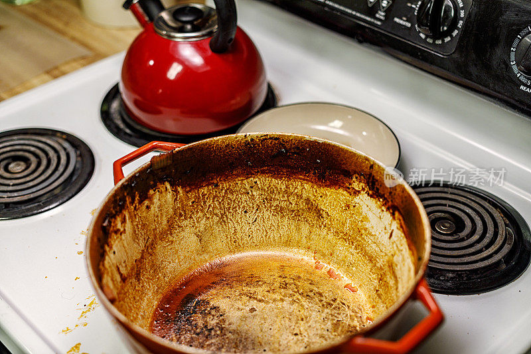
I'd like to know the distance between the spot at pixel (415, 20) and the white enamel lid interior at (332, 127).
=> Approx. 0.19 metres.
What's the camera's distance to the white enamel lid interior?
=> Approx. 1.10 metres.
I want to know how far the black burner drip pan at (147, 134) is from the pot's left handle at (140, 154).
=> Approx. 0.21 metres.
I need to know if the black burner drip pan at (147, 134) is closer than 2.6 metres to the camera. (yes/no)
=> Yes.
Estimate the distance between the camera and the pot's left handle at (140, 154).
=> Approx. 0.88 metres.
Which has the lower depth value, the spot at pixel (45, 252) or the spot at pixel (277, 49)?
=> The spot at pixel (45, 252).
